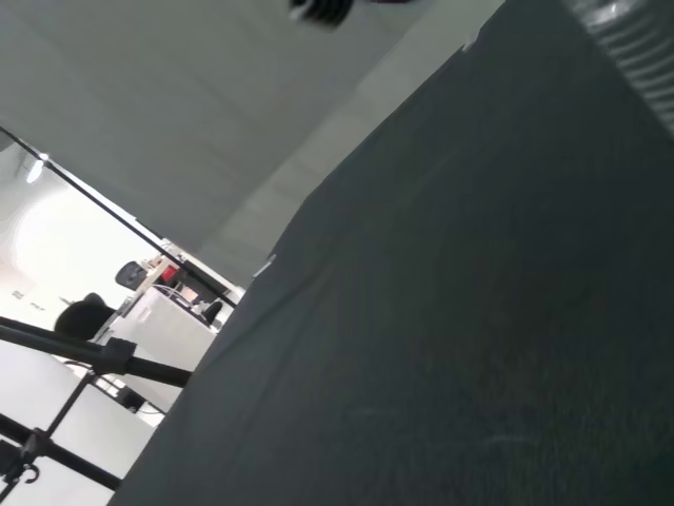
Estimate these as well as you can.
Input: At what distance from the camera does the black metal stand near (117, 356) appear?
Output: The photo places the black metal stand near (117, 356) at a depth of 68.9 cm.
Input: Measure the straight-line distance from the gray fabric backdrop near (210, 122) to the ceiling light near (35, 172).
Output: A straight line from the gray fabric backdrop near (210, 122) to the ceiling light near (35, 172) would be 532.7 cm long.
